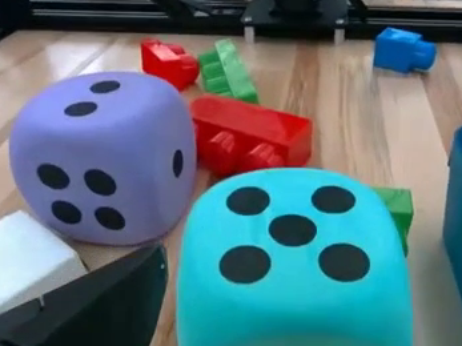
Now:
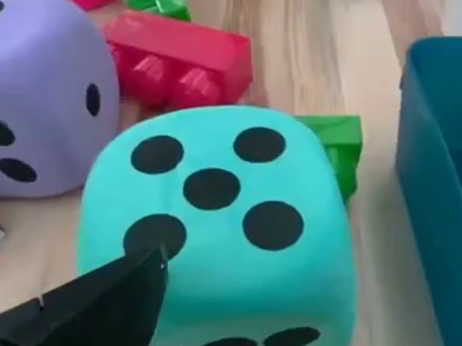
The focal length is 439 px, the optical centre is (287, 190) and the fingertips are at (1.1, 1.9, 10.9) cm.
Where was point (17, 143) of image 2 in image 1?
[117, 193]
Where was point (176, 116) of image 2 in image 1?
[262, 173]
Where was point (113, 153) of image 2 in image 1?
[211, 198]
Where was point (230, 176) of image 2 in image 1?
[308, 221]
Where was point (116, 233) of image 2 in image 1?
[213, 258]
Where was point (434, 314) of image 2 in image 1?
out of view
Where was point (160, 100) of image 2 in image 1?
[229, 169]
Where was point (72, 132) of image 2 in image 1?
[160, 188]
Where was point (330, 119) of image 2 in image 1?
[384, 189]
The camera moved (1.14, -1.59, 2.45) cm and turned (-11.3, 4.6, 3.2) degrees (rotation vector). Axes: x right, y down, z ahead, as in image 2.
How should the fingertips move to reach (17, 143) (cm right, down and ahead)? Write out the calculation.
Match in image 1: (117, 193)
Lens distortion: small
With the camera's turn undone = (117, 193) rotated by (11.3, -4.6, -3.2) degrees = (70, 115)
Disparity in x = 70 − 17 = 53 px
Pixels from centre = 70 − 287 = -217 px
Depth = (focal length × move right − pixels from centre × move ahead) ÷ disparity = (439 × 1.14 − (-217) × 2.45) ÷ 53 = (500.46 − (-531.65)) ÷ 53 = 1032.11 ÷ 53 = 19.5 cm
Right of the camera = (x − centre x) × depth ÷ focal length = (17 − 287) × 19.5 ÷ 439 = -12.0 cm
Down from the camera = (y − centre y) × depth ÷ focal length = (143 − 190) × 19.5 ÷ 439 = -2.1 cm
From the fingertips = (right, down, depth) − fingertips = (-12.0, -2.1, 19.5) − (1.1, 1.9, 10.9) = (-13.1, -4.0, 8.6) cm
Between the fingers? no
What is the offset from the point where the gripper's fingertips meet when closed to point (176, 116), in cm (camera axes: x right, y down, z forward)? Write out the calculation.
Match in image 1: (262, 173)
Lens distortion: small
With the camera's turn undone = (262, 173) rotated by (11.3, -4.6, -3.2) degrees = (222, 86)
Disparity in x = 222 − 176 = 46 px
Pixels from centre = 222 − 287 = -65 px
Depth = (focal length × move right − pixels from centre × move ahead) ÷ disparity = (439 × 1.14 − (-65) × 2.45) ÷ 46 = (500.46 − (-159.25)) ÷ 46 = 659.71 ÷ 46 = 14.3 cm
Right of the camera = (x − centre x) × depth ÷ focal length = (176 − 287) × 14.3 ÷ 439 = -3.6 cm
Down from the camera = (y − centre y) × depth ÷ focal length = (116 − 190) × 14.3 ÷ 439 = -2.4 cm
From the fingertips = (right, down, depth) − fingertips = (-3.6, -2.4, 14.3) − (1.1, 1.9, 10.9) = (-4.7, -4.3, 3.4) cm
Between the fingers? no
